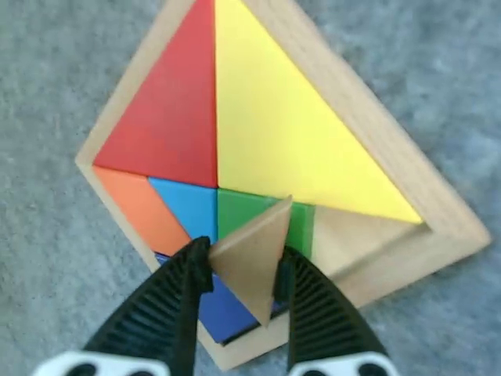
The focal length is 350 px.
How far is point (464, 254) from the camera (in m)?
0.096
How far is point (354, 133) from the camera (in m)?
0.101
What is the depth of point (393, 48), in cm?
9.9
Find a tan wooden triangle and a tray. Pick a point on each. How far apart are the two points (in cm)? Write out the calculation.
Tan wooden triangle: at (250, 254), depth ≈ 11.4 cm
Tray: at (438, 207), depth ≈ 9.6 cm
Difference across the image ≈ 5.4 cm
Depth difference = 11.4 - 9.6 = 1.8 cm
Distance = sqrt(difference across the image^2 + depth difference^2) = sqrt(5.4^2 + 1.8^2) = 5.7 cm
